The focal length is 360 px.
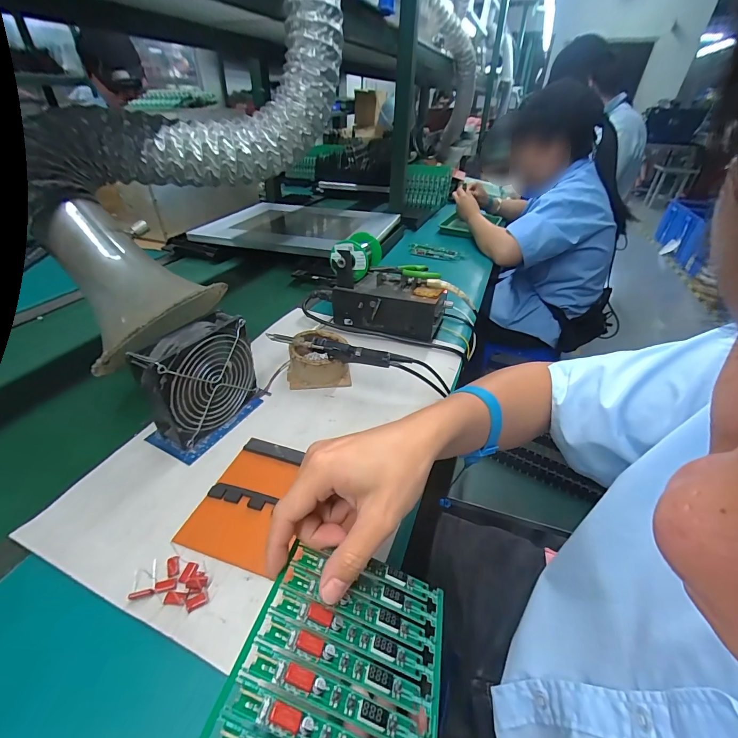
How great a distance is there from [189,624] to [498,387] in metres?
0.341

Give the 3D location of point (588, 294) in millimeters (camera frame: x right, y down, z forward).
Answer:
(634, -215, 1036)

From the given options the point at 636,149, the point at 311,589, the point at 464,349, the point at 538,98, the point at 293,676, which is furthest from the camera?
the point at 636,149

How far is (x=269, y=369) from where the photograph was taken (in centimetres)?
52.9

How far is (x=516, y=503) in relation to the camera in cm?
67.4

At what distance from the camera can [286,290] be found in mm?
781

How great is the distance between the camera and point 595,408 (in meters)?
0.325

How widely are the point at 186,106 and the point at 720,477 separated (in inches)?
47.72

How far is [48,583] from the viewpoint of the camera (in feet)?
0.961

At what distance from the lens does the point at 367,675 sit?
21.4 centimetres

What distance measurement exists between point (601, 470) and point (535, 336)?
838mm

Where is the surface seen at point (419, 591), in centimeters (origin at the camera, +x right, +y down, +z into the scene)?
(3.9, 16.9, 27.3)

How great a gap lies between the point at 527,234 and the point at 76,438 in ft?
3.206

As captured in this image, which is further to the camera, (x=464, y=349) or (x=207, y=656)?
(x=464, y=349)

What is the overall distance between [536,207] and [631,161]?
0.732 m

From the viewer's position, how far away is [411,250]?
95.1cm

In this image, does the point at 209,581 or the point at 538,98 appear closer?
the point at 209,581

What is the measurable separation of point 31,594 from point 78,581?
0.033 metres

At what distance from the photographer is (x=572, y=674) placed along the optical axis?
0.305 metres

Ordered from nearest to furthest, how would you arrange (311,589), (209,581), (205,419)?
(311,589) → (209,581) → (205,419)

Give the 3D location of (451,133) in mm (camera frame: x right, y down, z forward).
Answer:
(443, -1259, 1916)

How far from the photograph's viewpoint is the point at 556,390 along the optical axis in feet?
1.227
